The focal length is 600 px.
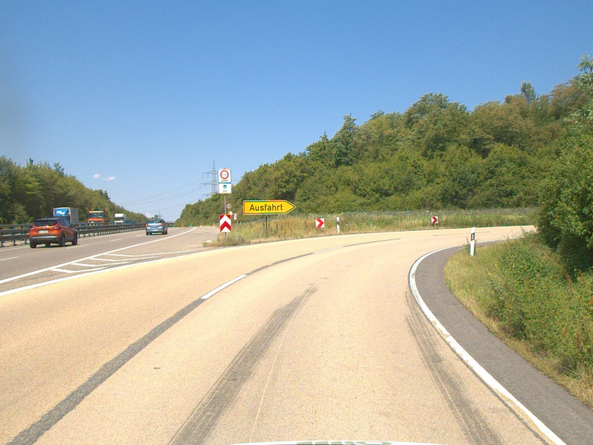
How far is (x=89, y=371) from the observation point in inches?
226

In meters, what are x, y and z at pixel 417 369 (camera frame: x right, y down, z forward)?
(1.22, 1.41, 6.03)

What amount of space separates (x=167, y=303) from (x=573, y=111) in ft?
59.8

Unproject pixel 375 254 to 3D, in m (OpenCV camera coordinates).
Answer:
(2.75, 1.07, 20.69)

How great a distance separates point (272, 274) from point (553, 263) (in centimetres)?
713

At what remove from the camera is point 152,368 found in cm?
580

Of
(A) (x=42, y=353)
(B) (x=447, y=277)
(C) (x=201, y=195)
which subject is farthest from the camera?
(C) (x=201, y=195)

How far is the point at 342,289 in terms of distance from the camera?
39.1ft

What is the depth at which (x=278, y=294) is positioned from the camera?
36.1 feet

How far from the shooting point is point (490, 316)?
907cm

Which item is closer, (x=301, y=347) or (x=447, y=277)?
(x=301, y=347)

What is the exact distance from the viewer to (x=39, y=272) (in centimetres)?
1518

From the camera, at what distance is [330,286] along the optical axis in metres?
12.1

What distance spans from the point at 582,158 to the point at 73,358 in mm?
14186

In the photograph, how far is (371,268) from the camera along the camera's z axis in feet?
52.9

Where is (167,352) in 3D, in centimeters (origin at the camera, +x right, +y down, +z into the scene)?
(-139, 134, 652)

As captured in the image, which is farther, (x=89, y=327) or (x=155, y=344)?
(x=89, y=327)

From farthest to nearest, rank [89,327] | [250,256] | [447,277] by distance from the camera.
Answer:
[250,256] > [447,277] > [89,327]

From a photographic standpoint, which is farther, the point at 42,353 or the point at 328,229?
the point at 328,229

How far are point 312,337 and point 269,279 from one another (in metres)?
5.89

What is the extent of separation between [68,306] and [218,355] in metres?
4.23

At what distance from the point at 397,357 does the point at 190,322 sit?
9.87 ft

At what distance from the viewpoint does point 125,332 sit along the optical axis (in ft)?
24.8
